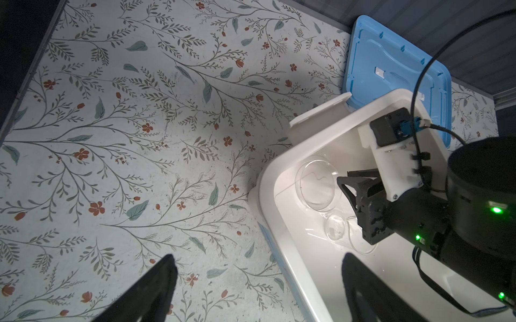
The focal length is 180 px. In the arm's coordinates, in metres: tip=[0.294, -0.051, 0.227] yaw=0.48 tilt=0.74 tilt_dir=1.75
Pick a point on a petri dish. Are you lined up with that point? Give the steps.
Petri dish: pixel (316, 177)
Going straight down, the gripper lands at: (221, 225)
Gap right in the picture ≈ 0.182 m
Gap up in the picture ≈ 0.080 m
Picture right, in the arm's axes = (cos(yaw), sin(yaw)) = (cos(0.48), sin(0.48)) = (0.887, 0.462)
Picture up, in the arm's axes = (-sin(yaw), cos(yaw)) = (-0.462, 0.887)
Move = gap right × picture right + gap up × picture up = 0.182 × (0.887, 0.462) + 0.080 × (-0.462, 0.887) = (0.124, 0.155) m
New position = tip + move = (0.294, -0.051) + (0.124, 0.155) = (0.418, 0.104) m
Distance to move = √(0.124² + 0.155²) = 0.198 m
Lined up (within 0.02 m)? 0.198 ≥ 0.02, so no
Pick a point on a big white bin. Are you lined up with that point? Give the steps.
Big white bin: pixel (309, 257)
Going straight down, the gripper lands at: (221, 225)
Gap right in the picture ≈ 0.159 m
Gap up in the picture ≈ -0.057 m
Picture right, in the arm's axes = (cos(yaw), sin(yaw)) = (cos(0.48), sin(0.48)) = (0.887, 0.462)
Picture up, in the arm's axes = (-sin(yaw), cos(yaw)) = (-0.462, 0.887)
Move = gap right × picture right + gap up × picture up = 0.159 × (0.887, 0.462) + (-0.057) × (-0.462, 0.887) = (0.167, 0.023) m
New position = tip + move = (0.294, -0.051) + (0.167, 0.023) = (0.461, -0.028) m
Distance to move = √(0.167² + 0.023²) = 0.169 m
Lined up (within 0.02 m)? 0.169 ≥ 0.02, so no
